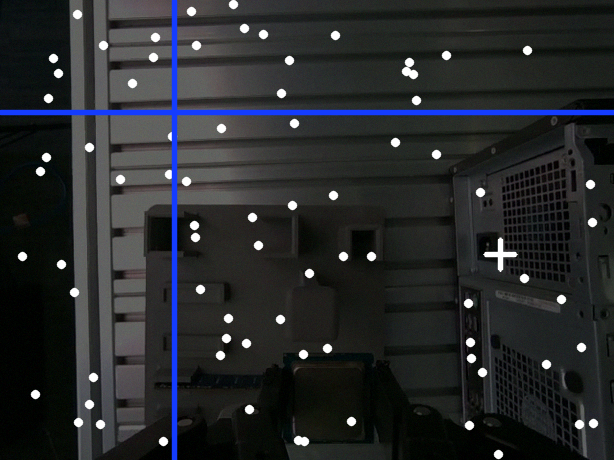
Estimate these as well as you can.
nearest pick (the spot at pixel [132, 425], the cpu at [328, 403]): the cpu at [328, 403]
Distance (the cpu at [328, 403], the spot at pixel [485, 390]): 7.9 inches
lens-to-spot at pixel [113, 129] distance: 14.0 inches
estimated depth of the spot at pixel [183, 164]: 14.0 inches
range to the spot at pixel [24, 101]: 47.8 inches
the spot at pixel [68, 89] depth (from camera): 47.8 inches
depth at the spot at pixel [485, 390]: 11.5 inches
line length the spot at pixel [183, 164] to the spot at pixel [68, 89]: 45.4 inches
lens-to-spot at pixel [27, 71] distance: 47.9 inches
